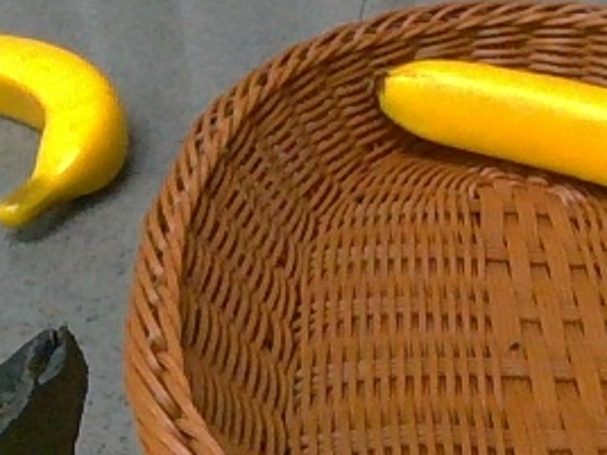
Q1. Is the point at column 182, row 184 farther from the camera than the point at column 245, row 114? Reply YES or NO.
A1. NO

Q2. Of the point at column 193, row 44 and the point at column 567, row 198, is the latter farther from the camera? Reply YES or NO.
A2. NO

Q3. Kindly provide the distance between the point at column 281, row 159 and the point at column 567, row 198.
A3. 12.2 cm

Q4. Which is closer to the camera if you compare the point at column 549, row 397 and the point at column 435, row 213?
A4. the point at column 549, row 397

